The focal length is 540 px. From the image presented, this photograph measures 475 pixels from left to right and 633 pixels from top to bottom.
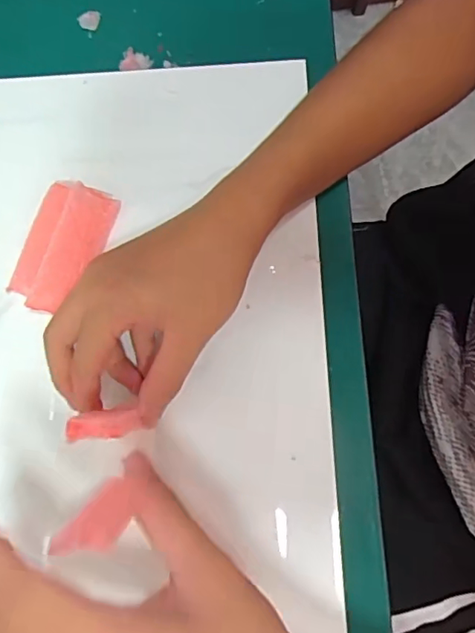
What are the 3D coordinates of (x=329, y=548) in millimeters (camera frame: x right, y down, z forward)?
(52, 131, 329)

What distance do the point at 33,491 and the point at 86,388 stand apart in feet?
0.293

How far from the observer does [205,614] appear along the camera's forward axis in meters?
0.210

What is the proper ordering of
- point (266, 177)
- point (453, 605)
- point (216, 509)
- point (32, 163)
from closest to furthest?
point (266, 177) → point (216, 509) → point (32, 163) → point (453, 605)

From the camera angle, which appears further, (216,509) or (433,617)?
(433,617)

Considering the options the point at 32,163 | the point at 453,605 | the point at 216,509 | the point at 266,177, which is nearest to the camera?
the point at 266,177

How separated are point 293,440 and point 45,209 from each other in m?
0.215

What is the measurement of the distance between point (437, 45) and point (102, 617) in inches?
13.36

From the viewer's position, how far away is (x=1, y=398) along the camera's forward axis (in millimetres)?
341

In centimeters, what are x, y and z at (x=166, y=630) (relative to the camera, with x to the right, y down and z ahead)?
(-2.5, 10.8, 20.1)

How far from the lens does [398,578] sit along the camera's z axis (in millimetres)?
480

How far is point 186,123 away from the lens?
36.5 cm

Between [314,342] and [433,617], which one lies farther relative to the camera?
[433,617]

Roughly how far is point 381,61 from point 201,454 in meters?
0.260

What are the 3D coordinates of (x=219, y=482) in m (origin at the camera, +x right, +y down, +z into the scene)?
(-0.011, 0.095, 0.328)

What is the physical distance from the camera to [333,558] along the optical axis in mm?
329

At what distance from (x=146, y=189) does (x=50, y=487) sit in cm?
19.6

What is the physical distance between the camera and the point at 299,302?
1.137ft

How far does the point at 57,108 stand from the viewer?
364 millimetres

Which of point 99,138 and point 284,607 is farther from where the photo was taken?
point 99,138

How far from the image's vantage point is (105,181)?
1.185 feet

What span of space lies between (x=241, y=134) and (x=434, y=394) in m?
0.257

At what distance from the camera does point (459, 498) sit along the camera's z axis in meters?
0.445
